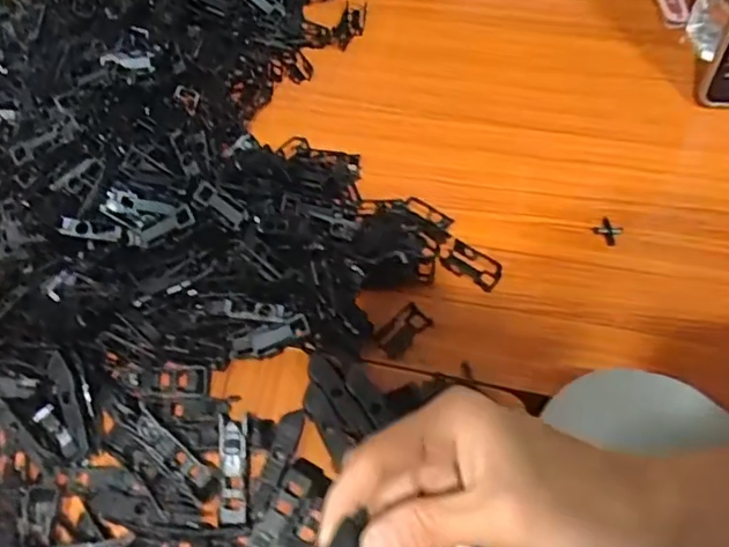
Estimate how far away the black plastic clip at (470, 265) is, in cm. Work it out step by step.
Edges: (444, 250), (499, 281)
Physical size ≈ 4.3 cm
Apparent size = √((499 − 444)² + (281 − 250)²) = 63 px
Focal length ≈ 640 px
Depth = focal length × physical size / apparent size = 640 × 4.3 / 63 = 43.7 cm
